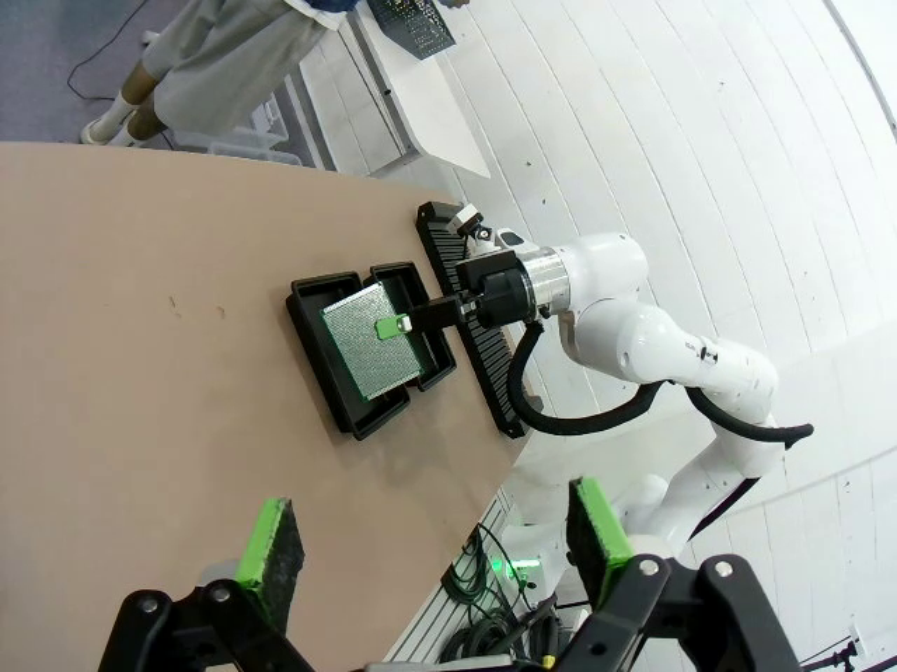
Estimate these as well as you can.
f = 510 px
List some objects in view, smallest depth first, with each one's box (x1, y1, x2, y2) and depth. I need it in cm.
1. black plastic tray: [286, 273, 409, 441]; 58.9 cm
2. black plastic tray: [364, 262, 457, 391]; 79.8 cm
3. black slotted rack: [416, 202, 527, 438]; 98.9 cm
4. clear plastic bin: [207, 141, 301, 165]; 188.4 cm
5. clear plastic bin: [174, 94, 289, 150]; 196.3 cm

